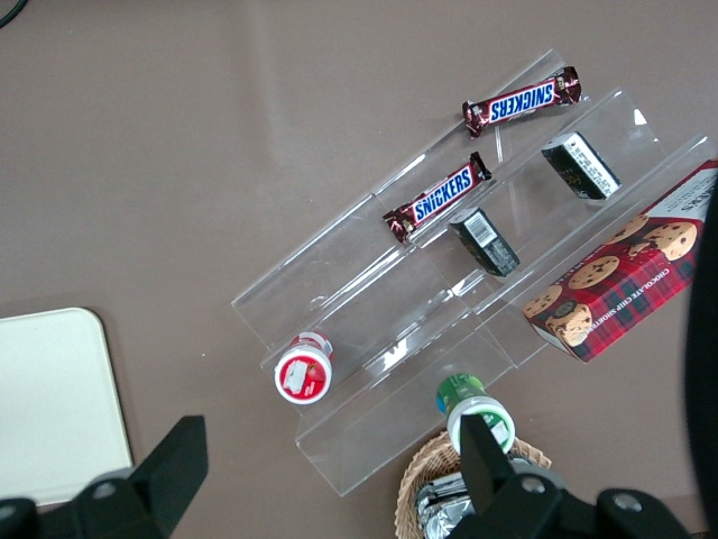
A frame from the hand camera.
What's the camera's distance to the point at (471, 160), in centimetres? 49.5 centimetres.
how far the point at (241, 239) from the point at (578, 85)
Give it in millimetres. Looks like 438 millimetres.
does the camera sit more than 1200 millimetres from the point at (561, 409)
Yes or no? no
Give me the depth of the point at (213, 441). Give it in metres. I'd estimate 0.605 metres.
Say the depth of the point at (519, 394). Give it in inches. Roughly 23.4 inches.
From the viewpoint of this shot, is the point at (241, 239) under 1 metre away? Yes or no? yes
